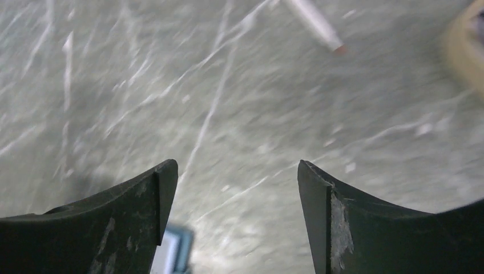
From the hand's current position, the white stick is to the right.
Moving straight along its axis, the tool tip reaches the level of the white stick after 0.164 meters.
